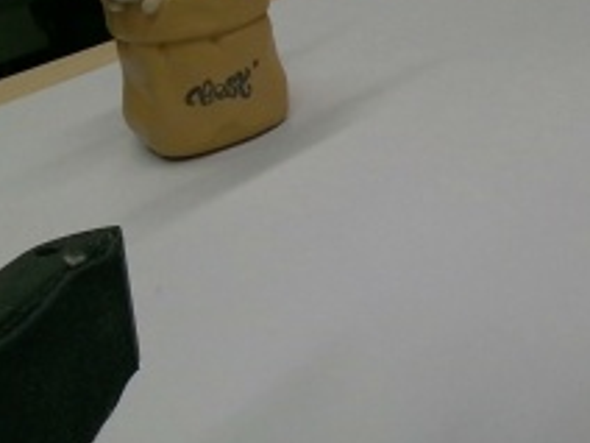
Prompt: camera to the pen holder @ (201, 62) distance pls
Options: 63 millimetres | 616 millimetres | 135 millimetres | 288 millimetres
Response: 288 millimetres

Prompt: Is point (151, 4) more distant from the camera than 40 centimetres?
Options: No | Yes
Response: No

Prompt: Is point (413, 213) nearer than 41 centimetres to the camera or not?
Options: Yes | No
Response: Yes

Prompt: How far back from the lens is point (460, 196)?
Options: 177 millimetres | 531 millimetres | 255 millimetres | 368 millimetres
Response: 255 millimetres

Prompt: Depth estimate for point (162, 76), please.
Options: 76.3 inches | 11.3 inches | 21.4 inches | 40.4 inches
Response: 11.3 inches

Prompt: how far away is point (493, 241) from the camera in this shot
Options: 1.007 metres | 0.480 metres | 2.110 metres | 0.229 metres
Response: 0.229 metres

